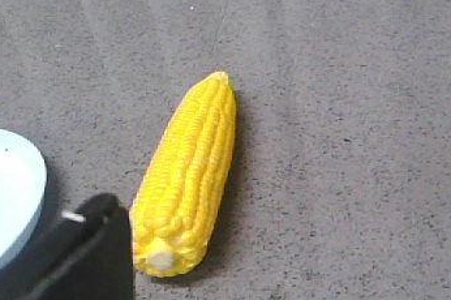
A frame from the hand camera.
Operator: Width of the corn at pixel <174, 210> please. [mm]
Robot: 46 millimeters.
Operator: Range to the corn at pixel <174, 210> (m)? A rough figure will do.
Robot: 0.35 meters.
